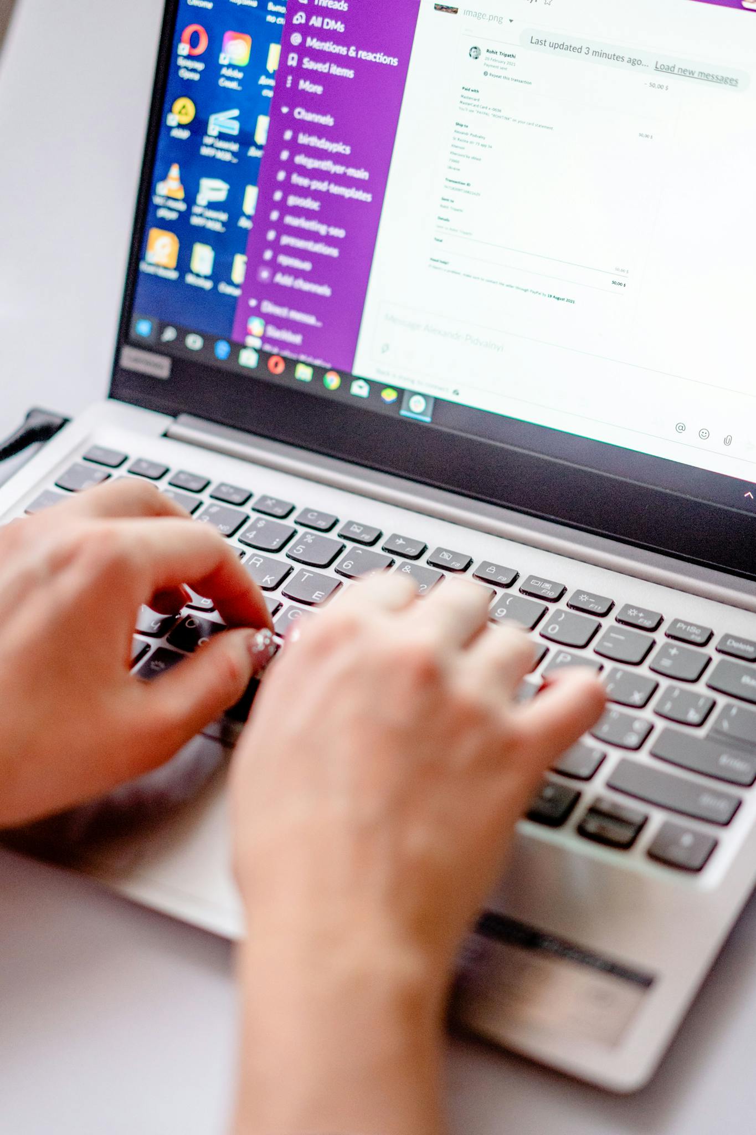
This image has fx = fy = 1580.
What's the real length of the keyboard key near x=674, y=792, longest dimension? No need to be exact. 4 centimetres
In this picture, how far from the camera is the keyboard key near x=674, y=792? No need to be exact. 46 centimetres
